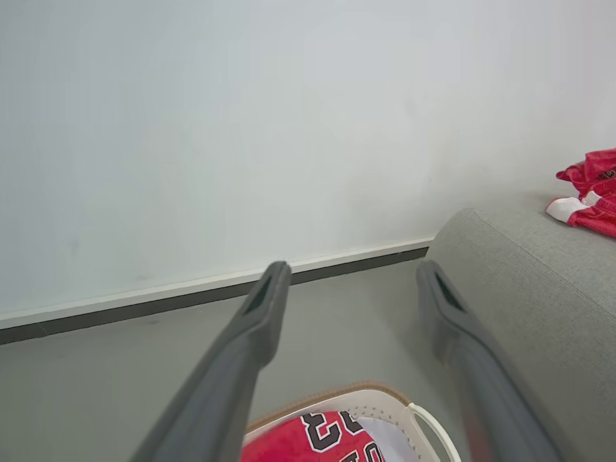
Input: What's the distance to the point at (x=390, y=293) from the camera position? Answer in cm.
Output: 79.6 cm
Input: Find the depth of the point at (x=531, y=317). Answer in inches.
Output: 15.6 in
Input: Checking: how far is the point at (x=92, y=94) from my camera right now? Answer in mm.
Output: 473 mm
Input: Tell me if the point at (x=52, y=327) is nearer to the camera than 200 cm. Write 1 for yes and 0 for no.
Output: 1
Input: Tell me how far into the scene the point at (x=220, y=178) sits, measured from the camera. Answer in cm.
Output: 60.0 cm
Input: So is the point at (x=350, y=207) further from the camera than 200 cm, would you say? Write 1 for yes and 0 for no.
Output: 0
